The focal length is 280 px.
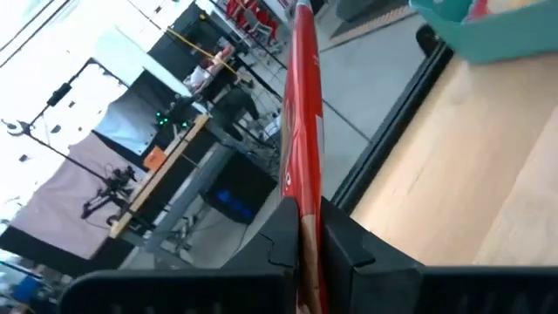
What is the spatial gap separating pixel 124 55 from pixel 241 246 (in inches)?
87.31

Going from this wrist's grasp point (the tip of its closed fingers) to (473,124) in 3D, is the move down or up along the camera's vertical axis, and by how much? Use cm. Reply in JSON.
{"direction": "up", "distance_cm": 6.0}

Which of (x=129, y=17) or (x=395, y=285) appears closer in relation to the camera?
(x=395, y=285)

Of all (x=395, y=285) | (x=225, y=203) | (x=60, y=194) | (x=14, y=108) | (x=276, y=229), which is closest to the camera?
(x=395, y=285)

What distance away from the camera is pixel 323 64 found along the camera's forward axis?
364.1 cm

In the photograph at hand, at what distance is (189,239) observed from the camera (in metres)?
3.054

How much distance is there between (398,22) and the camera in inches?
109.81

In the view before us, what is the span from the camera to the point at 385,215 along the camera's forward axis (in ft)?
1.095

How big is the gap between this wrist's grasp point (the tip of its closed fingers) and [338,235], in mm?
39

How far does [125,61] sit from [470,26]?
3.186 metres

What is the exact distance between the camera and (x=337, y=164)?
6.645ft

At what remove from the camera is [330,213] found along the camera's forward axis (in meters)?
0.085

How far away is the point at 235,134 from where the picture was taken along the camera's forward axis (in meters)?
2.886

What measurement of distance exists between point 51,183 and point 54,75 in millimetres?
1107

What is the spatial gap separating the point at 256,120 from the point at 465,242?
2.897 m

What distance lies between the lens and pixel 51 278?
361.2cm

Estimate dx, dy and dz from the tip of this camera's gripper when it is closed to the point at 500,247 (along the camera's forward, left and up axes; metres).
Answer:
(0.118, -0.169, -0.052)

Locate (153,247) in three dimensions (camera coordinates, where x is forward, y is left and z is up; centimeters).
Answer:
(242.3, 110.6, -75.4)

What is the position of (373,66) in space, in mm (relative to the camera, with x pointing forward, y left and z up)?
(2561, -840, 846)

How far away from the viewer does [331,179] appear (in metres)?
1.963

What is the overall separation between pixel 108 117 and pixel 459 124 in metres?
3.123

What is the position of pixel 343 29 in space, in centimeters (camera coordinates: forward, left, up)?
(401.4, -88.2, 186.3)

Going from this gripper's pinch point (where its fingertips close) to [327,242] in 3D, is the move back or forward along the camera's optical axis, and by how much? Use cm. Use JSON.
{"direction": "back", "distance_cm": 3.2}

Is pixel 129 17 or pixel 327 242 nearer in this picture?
pixel 327 242

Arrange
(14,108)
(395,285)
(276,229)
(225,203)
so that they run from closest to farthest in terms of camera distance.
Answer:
(395,285), (276,229), (225,203), (14,108)

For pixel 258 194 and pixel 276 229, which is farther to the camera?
pixel 258 194

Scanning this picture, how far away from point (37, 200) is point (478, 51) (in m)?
3.853
